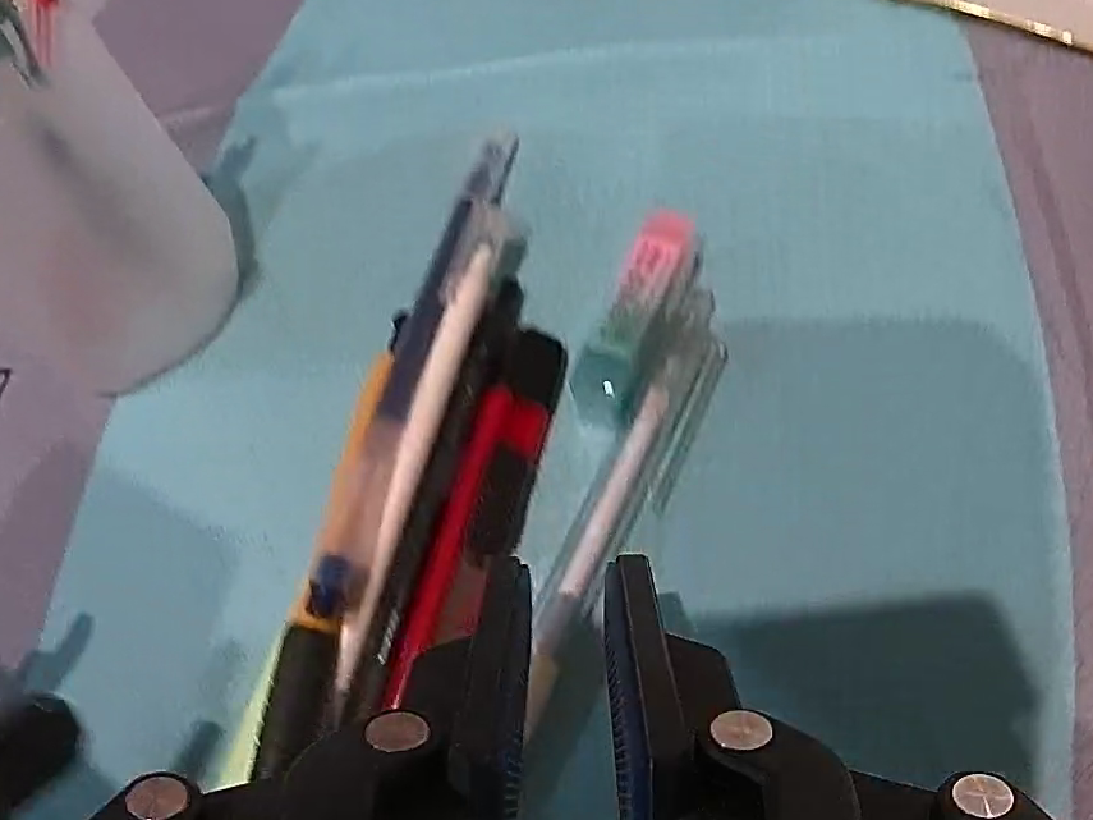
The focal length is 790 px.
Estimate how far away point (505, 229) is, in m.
0.206
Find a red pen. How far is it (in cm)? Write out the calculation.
Position in the image: (494, 486)
Edges: (444, 512), (517, 539)
Apparent span = √((517 - 444)² + (539 - 512)²) = 78 px
Real span ≈ 1.6 cm
Distance from the camera = focal length × real span / apparent span = 790 × 1.6 / 78 = 16.2 cm
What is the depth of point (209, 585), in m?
0.174
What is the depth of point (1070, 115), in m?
0.191
